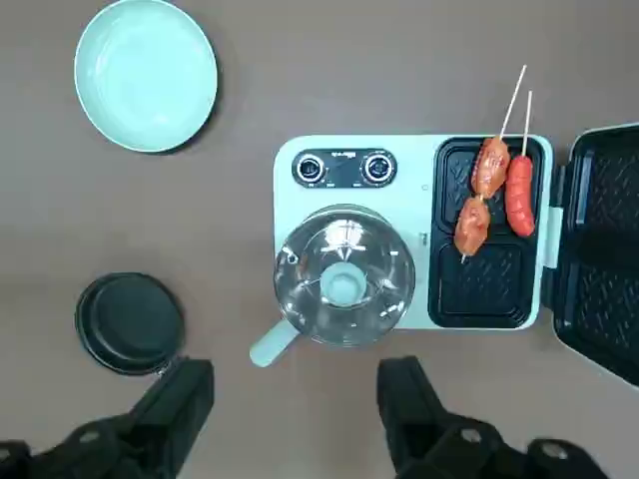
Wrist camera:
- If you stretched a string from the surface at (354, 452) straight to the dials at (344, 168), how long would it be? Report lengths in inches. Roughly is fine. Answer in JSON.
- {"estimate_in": 18}
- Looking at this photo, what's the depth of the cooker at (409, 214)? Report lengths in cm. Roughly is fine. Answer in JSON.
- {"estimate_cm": 50}
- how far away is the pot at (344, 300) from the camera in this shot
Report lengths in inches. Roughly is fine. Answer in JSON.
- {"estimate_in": 16}
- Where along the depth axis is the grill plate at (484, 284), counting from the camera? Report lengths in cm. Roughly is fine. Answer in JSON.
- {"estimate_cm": 52}
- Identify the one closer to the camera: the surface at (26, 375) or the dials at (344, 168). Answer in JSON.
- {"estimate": "dials at (344, 168)"}
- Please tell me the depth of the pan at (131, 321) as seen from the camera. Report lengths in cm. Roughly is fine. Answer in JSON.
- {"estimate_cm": 60}
